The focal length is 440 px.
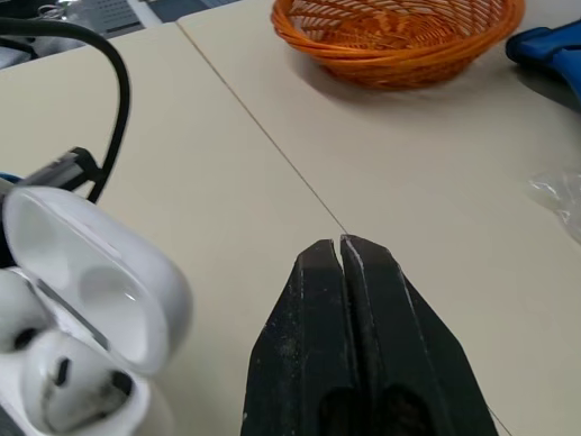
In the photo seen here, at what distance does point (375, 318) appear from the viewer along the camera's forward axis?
66mm

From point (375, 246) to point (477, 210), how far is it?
313 mm

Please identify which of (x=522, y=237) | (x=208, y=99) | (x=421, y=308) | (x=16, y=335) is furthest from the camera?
(x=208, y=99)

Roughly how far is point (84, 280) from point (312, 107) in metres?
0.41

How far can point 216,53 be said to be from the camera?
0.57 meters

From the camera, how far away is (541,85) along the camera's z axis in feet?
1.54

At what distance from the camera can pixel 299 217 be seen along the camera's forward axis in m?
0.38

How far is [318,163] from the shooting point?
0.42 metres

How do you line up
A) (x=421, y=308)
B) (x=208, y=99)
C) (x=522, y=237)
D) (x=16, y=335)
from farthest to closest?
(x=208, y=99) → (x=522, y=237) → (x=16, y=335) → (x=421, y=308)

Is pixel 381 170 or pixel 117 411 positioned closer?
pixel 117 411

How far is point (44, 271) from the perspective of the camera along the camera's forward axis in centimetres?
10.3

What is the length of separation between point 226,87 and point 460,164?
28.1cm

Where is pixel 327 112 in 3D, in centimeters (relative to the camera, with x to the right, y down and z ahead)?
(4.0, -11.3, 46.9)

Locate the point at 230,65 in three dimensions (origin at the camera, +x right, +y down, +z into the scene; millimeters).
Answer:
(-74, -191, 548)

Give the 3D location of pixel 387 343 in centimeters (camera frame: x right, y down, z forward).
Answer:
(1.4, 1.8, 6.2)

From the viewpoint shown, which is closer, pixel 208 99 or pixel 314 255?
pixel 314 255

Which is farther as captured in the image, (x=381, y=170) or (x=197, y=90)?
(x=197, y=90)

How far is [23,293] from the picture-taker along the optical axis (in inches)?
4.02

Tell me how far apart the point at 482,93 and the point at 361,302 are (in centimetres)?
46.9

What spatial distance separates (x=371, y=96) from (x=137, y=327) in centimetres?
44.3

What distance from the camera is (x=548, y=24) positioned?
1.690 feet

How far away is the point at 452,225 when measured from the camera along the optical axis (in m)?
0.36

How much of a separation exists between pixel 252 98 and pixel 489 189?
272 mm
